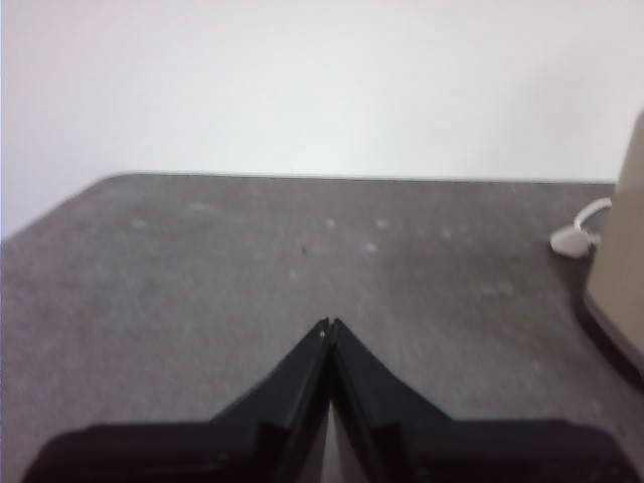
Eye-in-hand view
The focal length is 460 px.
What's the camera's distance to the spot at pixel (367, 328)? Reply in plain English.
Somewhere near 0.385 m.
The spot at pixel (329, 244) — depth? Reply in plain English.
Roughly 0.532 m.
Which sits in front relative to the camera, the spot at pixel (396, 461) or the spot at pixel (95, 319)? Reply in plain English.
That's the spot at pixel (396, 461).
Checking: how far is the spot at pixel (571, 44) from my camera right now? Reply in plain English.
About 0.676 m.
